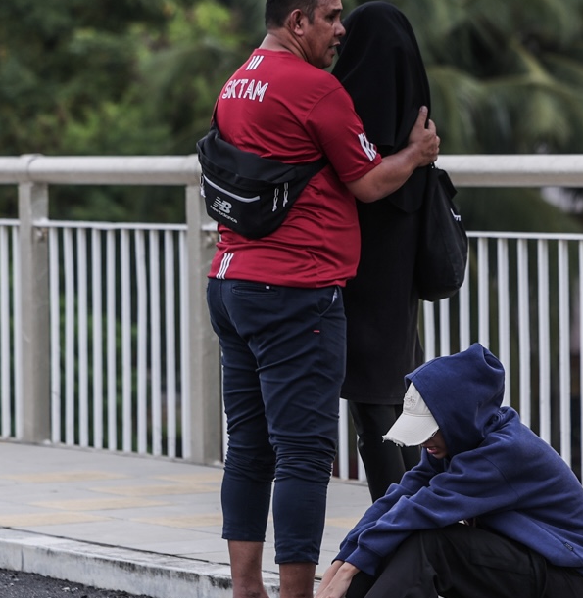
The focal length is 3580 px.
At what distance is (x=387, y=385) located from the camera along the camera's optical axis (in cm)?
1024

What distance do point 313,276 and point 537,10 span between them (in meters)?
44.2

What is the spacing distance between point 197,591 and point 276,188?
6.12 feet

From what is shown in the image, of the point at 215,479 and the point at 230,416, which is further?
the point at 215,479

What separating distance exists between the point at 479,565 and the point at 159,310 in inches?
300

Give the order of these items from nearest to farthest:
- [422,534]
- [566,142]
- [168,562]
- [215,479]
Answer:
[422,534] < [168,562] < [215,479] < [566,142]

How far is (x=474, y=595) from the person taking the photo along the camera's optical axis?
8.80 metres

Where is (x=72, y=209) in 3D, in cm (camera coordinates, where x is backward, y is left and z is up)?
(-5535, 337, 138)

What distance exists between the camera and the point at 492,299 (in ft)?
47.5

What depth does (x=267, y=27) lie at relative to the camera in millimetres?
9674

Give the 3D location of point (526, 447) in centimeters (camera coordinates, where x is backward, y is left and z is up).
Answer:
(-895, -59, -37)

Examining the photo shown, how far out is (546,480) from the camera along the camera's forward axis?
8.99 m

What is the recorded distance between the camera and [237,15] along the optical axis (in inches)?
2877

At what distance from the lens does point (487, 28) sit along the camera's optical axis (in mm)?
56295

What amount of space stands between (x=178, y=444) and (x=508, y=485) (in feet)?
39.4

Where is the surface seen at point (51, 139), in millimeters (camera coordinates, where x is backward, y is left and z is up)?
(-59325, 3970, 2641)

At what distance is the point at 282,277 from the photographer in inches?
371

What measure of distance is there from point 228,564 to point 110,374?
18.9 ft

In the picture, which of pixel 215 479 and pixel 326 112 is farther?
pixel 215 479

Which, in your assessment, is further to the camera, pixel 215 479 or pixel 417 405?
pixel 215 479

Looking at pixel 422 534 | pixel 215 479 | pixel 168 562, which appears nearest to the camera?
pixel 422 534

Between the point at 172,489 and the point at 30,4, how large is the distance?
41.7 meters

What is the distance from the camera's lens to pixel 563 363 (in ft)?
44.8
